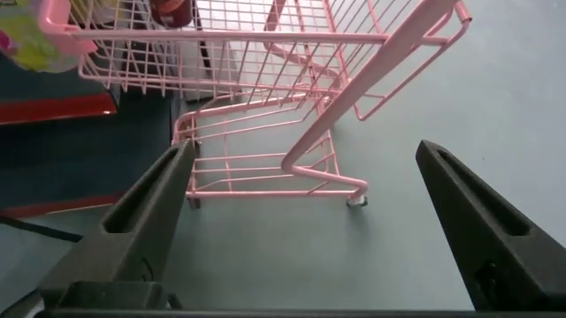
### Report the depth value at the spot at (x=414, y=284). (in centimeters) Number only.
96.7

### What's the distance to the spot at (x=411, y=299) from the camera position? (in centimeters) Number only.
95.0

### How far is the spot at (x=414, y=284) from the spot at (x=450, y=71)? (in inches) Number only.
37.6

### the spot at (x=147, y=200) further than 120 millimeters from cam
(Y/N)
N

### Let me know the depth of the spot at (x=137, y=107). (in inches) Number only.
37.5

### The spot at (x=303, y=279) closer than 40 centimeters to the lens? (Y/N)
N

